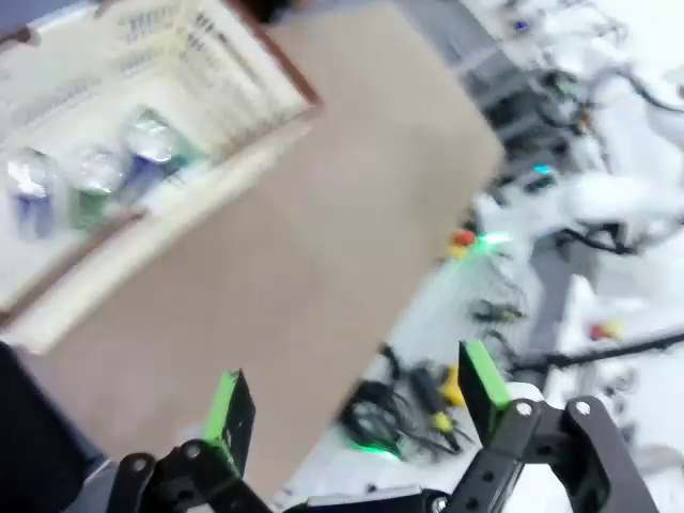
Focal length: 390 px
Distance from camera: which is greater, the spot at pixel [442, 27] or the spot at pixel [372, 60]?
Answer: the spot at pixel [442, 27]
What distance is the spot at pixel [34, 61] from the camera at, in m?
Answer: 0.270m
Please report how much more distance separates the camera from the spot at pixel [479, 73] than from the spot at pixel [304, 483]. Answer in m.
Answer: 2.457m
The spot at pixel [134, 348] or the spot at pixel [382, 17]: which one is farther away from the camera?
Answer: the spot at pixel [382, 17]
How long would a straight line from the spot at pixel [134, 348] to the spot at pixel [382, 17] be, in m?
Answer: 0.976m
